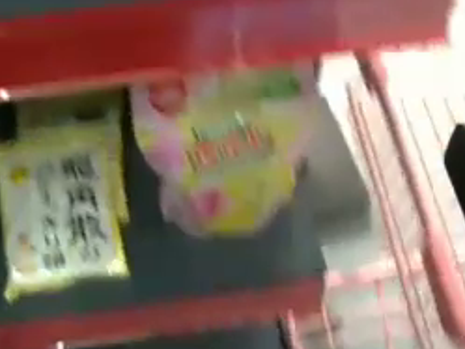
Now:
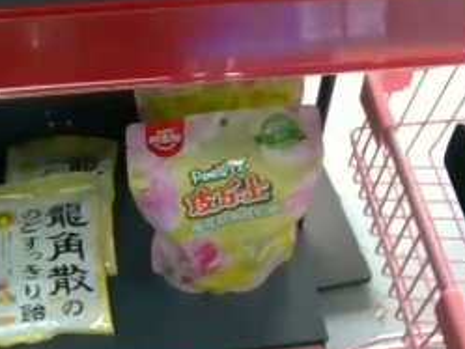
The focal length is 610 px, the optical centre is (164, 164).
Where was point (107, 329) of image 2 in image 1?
[123, 272]
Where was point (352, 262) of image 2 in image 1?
[352, 187]
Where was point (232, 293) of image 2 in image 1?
[237, 233]
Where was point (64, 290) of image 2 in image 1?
[81, 237]
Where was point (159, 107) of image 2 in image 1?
hidden
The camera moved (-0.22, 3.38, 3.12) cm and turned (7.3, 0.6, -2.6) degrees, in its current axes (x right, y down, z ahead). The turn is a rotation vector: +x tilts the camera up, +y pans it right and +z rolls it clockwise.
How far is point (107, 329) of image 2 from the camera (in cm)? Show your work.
In image 1: (123, 272)
Lens distortion: small
Without the rotation = (123, 272) rotated by (-7.3, -0.6, 2.6) degrees = (108, 352)
Parallax in y = 352 - 329 = 23 px
Pixels from centre = 352 - 164 = 188 px
Depth = (focal length * move down - pixels from centre * move ahead) / parallax = (610 * 3.38 - 188 * 3.12) / 23 = (2061.8 - 586.56) / 23 = 1475.24 / 23 = 64.1 cm
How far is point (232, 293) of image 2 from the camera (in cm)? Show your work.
In image 1: (237, 233)
Lens distortion: small
Without the rotation = (237, 233) rotated by (-7.3, -0.6, 2.6) degrees = (227, 316)
Parallax in y = 316 - 293 = 23 px
Pixels from centre = 316 - 164 = 152 px
Depth = (focal length * move down - pixels from centre * move ahead) / parallax = (610 * 3.38 - 152 * 3.12) / 23 = (2061.8 - 474.24) / 23 = 1587.56 / 23 = 69.0 cm
